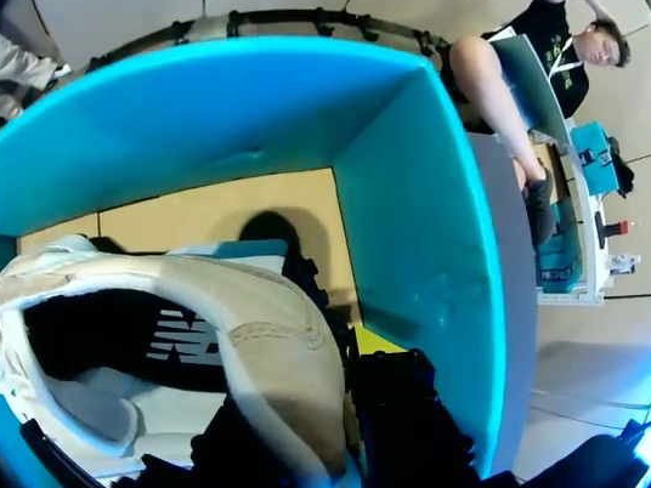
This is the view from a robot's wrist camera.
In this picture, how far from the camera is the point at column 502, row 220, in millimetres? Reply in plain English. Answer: In this image, the depth of the point at column 502, row 220 is roughly 291 millimetres.
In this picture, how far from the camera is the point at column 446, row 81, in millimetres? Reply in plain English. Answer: In this image, the depth of the point at column 446, row 81 is roughly 624 millimetres.
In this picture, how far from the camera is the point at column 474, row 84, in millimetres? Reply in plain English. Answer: In this image, the depth of the point at column 474, row 84 is roughly 470 millimetres.
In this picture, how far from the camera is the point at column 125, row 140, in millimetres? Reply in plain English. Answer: In this image, the depth of the point at column 125, row 140 is roughly 87 millimetres.
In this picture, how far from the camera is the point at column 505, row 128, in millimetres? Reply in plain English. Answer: In this image, the depth of the point at column 505, row 128 is roughly 512 millimetres.
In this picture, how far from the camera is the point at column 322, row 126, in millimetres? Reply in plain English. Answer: In this image, the depth of the point at column 322, row 126 is roughly 137 millimetres.
